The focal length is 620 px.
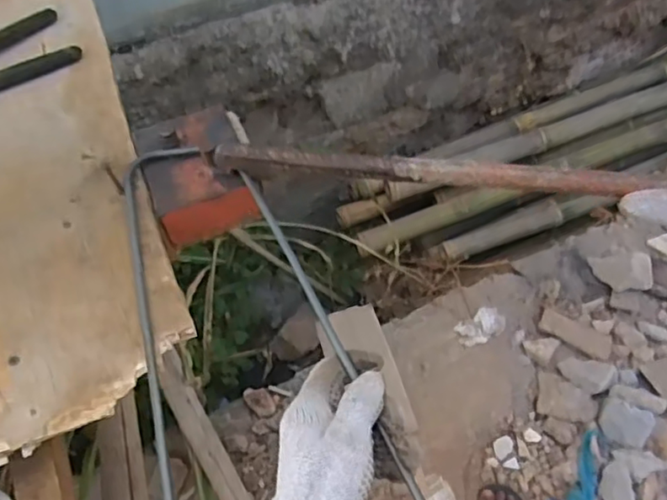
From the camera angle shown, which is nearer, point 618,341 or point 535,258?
point 618,341

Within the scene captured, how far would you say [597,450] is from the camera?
137.1 cm

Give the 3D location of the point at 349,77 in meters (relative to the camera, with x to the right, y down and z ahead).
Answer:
(0.042, -0.464, 1.702)

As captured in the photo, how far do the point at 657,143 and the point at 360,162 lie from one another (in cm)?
169.3

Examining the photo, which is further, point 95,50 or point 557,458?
point 557,458

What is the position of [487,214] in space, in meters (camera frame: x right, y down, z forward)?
(0.443, -0.101, 1.801)

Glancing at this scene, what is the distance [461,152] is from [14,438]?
157.5 centimetres

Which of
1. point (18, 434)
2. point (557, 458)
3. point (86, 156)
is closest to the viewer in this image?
point (18, 434)

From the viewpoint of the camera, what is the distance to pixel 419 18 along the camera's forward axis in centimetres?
167.2

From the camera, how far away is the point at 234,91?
1.597 m

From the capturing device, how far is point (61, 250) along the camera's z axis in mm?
517

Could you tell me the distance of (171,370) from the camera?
3.857 feet

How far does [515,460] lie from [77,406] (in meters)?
1.182

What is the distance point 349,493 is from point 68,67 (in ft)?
1.591

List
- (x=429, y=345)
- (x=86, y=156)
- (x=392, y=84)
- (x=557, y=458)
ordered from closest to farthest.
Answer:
(x=86, y=156)
(x=557, y=458)
(x=429, y=345)
(x=392, y=84)

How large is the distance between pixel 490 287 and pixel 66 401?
1.323 meters

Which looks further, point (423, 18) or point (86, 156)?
point (423, 18)

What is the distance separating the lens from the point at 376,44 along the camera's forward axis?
5.455 feet

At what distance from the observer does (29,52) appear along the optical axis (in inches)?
24.82

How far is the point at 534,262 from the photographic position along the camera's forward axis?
1.656 metres

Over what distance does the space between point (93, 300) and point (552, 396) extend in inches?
47.70

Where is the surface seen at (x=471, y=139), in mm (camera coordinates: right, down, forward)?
(409, -327, 1861)

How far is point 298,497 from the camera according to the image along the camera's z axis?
14.87 inches
